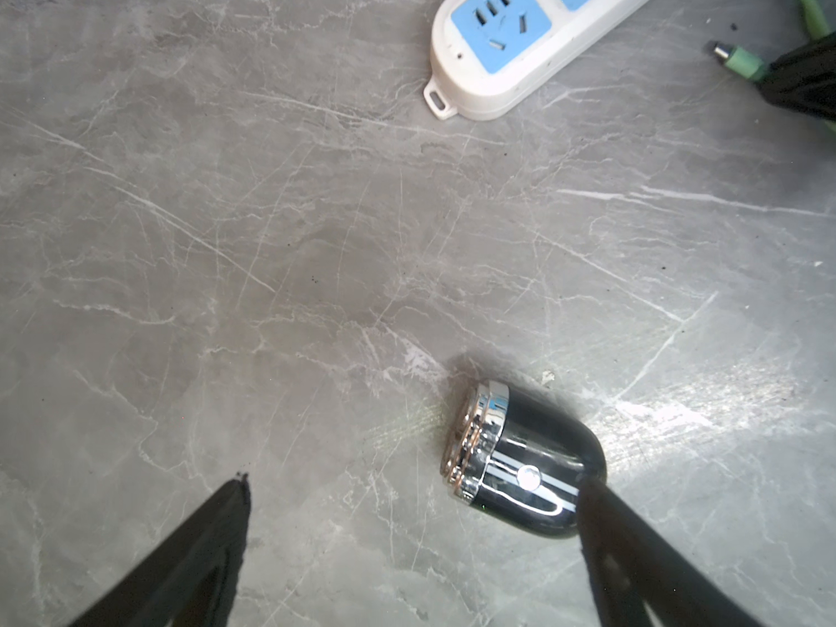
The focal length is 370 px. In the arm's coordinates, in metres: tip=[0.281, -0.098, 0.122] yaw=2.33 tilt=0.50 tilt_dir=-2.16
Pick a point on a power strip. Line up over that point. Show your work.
Power strip: at (530, 12)
Going straight down, the gripper lands at: (439, 391)
Offset right in the image ≈ 0.044 m
Offset up in the image ≈ 0.166 m
Image right, in the arm's axes = (cos(yaw), sin(yaw)) = (cos(2.33), sin(2.33)) = (-0.688, 0.725)
Image up, in the arm's axes = (-sin(yaw), cos(yaw)) = (-0.725, -0.688)
Move = offset right × image right + offset up × image up = 0.044 × (-0.688, 0.725) + 0.166 × (-0.725, -0.688) = (-0.151, -0.082) m
Goal = tip + move = (0.281, -0.098) + (-0.151, -0.082) = (0.130, -0.180) m
Length of the move = √((-0.151)² + (-0.082)²) = 0.172 m
Lined up before moving (within 0.02 m)? 0.172 ≥ 0.02, so no
